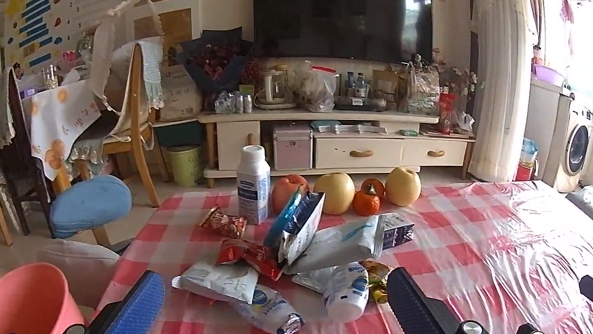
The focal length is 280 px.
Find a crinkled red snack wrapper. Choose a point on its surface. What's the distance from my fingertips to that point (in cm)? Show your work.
Where the fingertips would meet: at (277, 266), depth ~ 13.1 cm
Crinkled red snack wrapper: at (234, 249), depth ~ 35.8 cm
Ahead = object depth - fingertip depth = 35.8 - 13.1 = 22.7 cm
Right of the fingertips ~ -5.7 cm
Down from the fingertips ~ 3.8 cm
Straight-line distance = sqrt(ahead**2 + right**2 + down**2) = sqrt(22.7**2 + (-5.7)**2 + 3.8**2) = 23.7 cm
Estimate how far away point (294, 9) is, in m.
1.396
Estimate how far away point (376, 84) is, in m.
1.612
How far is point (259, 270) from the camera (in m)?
0.354
